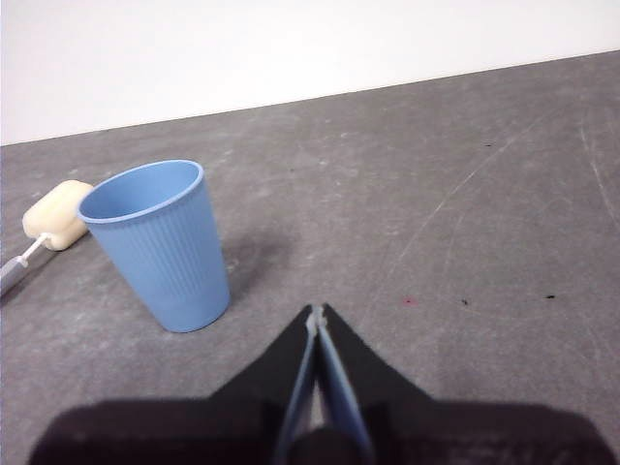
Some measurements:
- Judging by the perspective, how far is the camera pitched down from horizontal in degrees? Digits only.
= 32
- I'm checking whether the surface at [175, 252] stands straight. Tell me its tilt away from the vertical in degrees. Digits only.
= 5
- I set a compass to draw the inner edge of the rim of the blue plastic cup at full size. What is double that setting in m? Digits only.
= 0.073
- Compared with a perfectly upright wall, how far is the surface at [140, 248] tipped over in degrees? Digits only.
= 6
